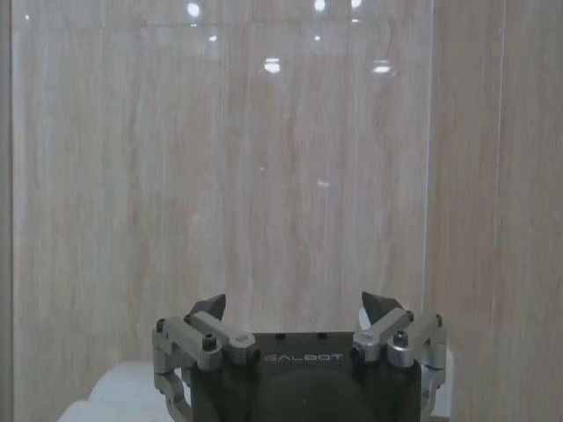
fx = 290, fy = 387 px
(1) Could you check which is nearer to the camera, the surface at 239,98 or the surface at 502,72? Return JSON.
Solution: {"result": "surface at 502,72"}
(2) Could you check which is nearer to the camera, the surface at 521,106 or the surface at 388,342? Return JSON.
Solution: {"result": "surface at 388,342"}
(3) Could you check which is nearer to the camera, the surface at 403,170 or the surface at 82,82? Return JSON.
Solution: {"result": "surface at 403,170"}
(4) Is the surface at 103,366 less than 30 centimeters away from where the picture was taken? Return JSON.
Solution: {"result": false}
(5) How far would I have to move to get from the surface at 502,72 to the surface at 403,170 in a straight line? (Unit: centimetres) No need to be exact. Return JSON.
Solution: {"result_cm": 26}
